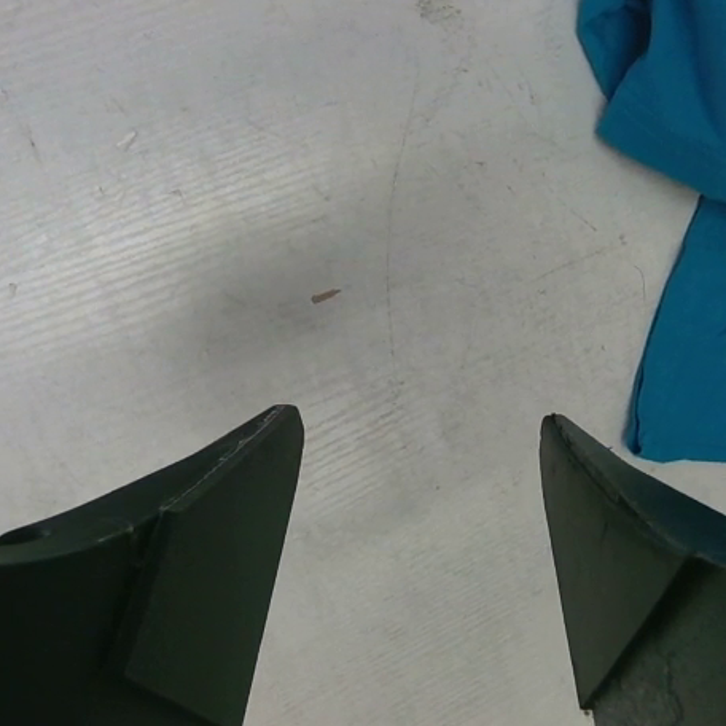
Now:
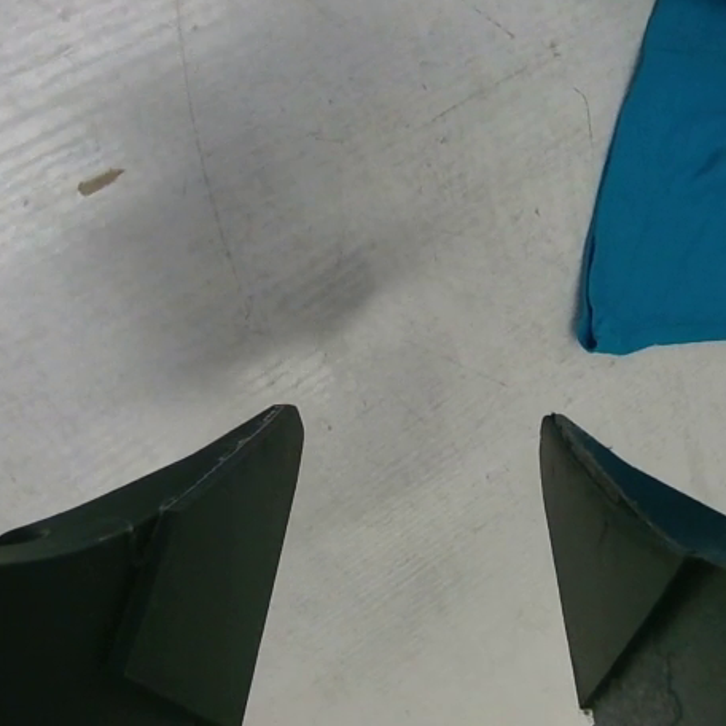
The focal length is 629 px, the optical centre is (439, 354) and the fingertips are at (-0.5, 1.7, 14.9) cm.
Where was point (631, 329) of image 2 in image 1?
[668, 443]
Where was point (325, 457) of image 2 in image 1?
[432, 511]
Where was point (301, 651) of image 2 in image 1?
[386, 675]
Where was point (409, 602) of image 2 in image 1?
[475, 649]
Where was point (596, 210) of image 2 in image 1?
[645, 351]
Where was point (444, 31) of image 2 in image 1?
[550, 223]
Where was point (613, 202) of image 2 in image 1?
[659, 346]
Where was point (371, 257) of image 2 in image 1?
[485, 365]
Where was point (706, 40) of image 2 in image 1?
out of view
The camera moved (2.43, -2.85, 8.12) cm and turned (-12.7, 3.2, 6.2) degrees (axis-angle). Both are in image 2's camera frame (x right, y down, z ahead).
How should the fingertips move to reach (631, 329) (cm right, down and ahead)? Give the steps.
Match in image 1: (668, 443)
Lens distortion: small
With the camera's turn undone = (668, 443) rotated by (12.7, -3.2, -6.2) degrees = (629, 280)
Disparity in y = 280 − 329 = -49 px
Pixels from centre = 280 − 354 = -74 px
Depth = (focal length × move down − pixels from centre × move ahead) / disparity = (629 × (-2.85) − (-74) × 8.12) / (-49) = (-1792.65 − (-600.88)) / (-49) = -1191.77 / (-49) = 24.3 cm
Right of the camera = (x − centre x) × depth / focal length = (631 − 439) × 24.3 / 629 = 7.4 cm
Down from the camera = (y − centre y) × depth / focal length = (329 − 354) × 24.3 / 629 = -1.0 cm
From the fingertips = (right, down, depth) − fingertips = (7.4, -1.0, 24.3) − (-0.5, 1.7, 14.9) = (7.9, -2.7, 9.4) cm
Is that point where the fingertips would close? no
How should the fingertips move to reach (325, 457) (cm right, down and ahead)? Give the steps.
Match in image 1: (432, 511)
Lens distortion: small
With the camera's turn undone = (432, 511) rotated by (12.7, -3.2, -6.2) degrees = (407, 371)
Disparity in y = 371 − 457 = -86 px
Pixels from centre = 371 − 354 = 17 px
Depth = (focal length × move down − pixels from centre × move ahead) / disparity = (629 × (-2.85) − 17 × 8.12) / (-86) = (-1792.65 − 138.04) / (-86) = -1930.69 / (-86) = 22.4 cm
Right of the camera = (x − centre x) × depth / focal length = (325 − 439) × 22.4 / 629 = -4.1 cm
Down from the camera = (y − centre y) × depth / focal length = (457 − 354) × 22.4 / 629 = 3.7 cm
From the fingertips = (right, down, depth) − fingertips = (-4.1, 3.7, 22.4) − (-0.5, 1.7, 14.9) = (-3.6, 2.0, 7.5) cm
Is that point where the fingertips would close? no
